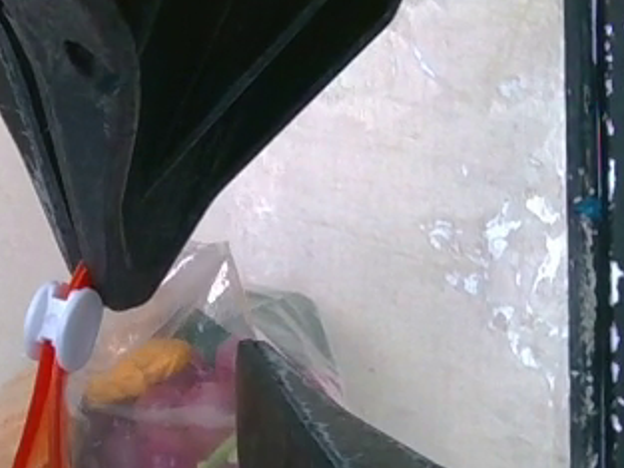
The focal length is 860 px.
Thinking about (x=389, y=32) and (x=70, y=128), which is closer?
(x=70, y=128)

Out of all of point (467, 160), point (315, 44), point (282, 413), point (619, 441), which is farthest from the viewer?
point (467, 160)

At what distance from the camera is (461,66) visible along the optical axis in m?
0.422

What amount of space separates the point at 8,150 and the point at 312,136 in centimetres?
15.2

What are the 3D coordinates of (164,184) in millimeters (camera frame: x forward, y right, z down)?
(143, -25, -8)

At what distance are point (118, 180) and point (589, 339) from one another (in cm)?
30.4

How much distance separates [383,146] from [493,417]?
0.420 ft

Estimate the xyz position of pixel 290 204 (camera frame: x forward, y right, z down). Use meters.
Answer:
(0.408, -0.012, -0.014)

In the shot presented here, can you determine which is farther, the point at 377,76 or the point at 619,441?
the point at 377,76

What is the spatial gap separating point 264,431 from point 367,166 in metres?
0.301

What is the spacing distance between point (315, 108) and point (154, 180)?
0.937 feet

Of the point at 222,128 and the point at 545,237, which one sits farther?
the point at 545,237

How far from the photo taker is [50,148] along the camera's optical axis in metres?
0.126

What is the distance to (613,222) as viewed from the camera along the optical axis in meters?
0.401

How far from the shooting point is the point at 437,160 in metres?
0.412

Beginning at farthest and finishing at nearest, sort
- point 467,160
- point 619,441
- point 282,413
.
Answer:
1. point 467,160
2. point 619,441
3. point 282,413

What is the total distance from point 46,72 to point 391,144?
314 millimetres

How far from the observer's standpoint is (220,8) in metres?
0.124

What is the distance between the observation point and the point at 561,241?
0.402m

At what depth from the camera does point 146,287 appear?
159 millimetres

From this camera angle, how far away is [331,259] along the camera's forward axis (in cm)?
40.2

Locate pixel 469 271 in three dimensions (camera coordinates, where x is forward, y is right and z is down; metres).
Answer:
(0.400, 0.066, 0.016)

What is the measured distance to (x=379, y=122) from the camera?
41.7 cm
